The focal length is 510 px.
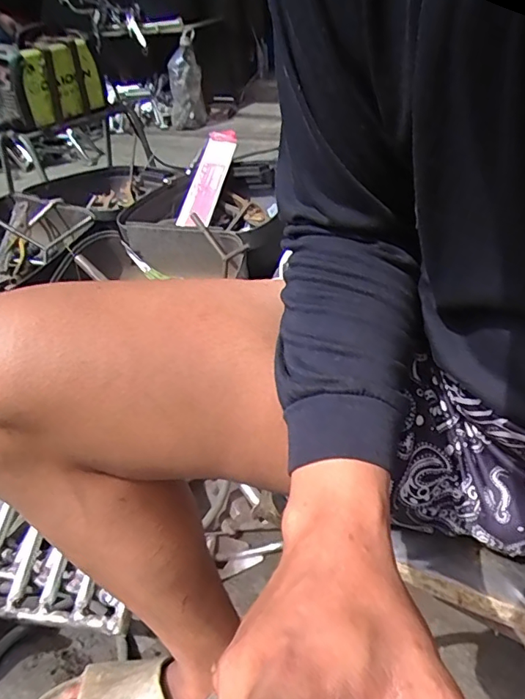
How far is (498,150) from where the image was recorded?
0.736 feet

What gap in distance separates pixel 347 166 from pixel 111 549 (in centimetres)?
32.5

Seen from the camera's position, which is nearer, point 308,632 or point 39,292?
point 308,632

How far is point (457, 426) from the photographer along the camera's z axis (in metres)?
0.395

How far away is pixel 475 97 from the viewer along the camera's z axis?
0.219 m

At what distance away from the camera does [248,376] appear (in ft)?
1.155

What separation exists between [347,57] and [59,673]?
0.729 meters

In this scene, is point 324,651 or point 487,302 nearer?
point 324,651

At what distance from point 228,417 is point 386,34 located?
238mm

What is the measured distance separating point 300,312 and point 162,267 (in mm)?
772

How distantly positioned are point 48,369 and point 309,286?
17.3cm

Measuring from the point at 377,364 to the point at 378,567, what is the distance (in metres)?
0.118

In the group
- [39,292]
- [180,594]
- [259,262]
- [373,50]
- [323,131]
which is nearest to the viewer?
[373,50]

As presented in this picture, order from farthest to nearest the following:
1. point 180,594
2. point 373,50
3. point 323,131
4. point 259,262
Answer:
point 259,262 → point 180,594 → point 323,131 → point 373,50

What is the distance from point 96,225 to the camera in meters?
1.155

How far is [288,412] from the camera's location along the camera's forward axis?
12.31 inches

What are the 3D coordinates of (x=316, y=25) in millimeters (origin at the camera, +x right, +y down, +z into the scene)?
(27, -161, 251)

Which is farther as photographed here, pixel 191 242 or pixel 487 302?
pixel 191 242

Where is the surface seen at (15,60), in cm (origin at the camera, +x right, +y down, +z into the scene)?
(-68.0, -79.5, 139.3)

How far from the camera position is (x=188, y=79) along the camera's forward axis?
2426 mm

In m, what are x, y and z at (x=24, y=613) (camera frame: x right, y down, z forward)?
(-0.317, 0.352, 0.675)

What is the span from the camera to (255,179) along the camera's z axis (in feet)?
4.234

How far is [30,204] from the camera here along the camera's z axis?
1243mm
